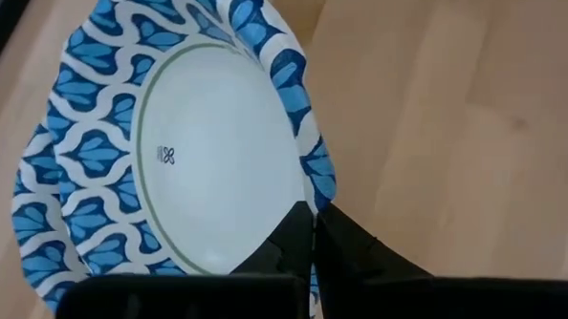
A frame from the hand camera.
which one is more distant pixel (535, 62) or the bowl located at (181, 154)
My answer is pixel (535, 62).
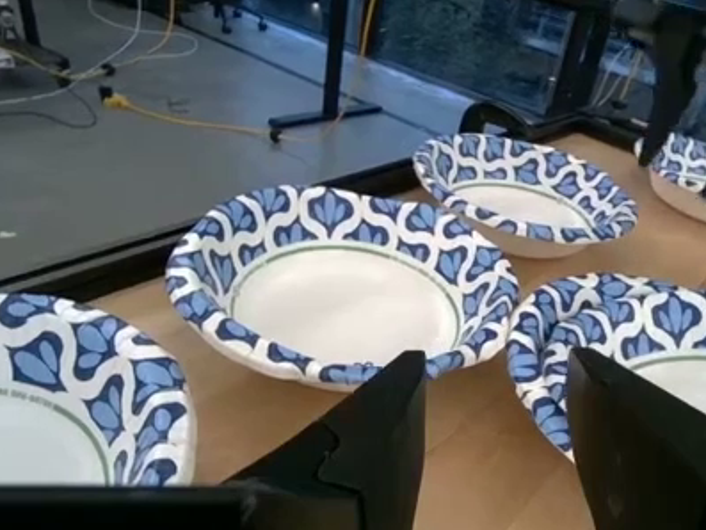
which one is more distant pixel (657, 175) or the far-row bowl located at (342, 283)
My answer is pixel (657, 175).
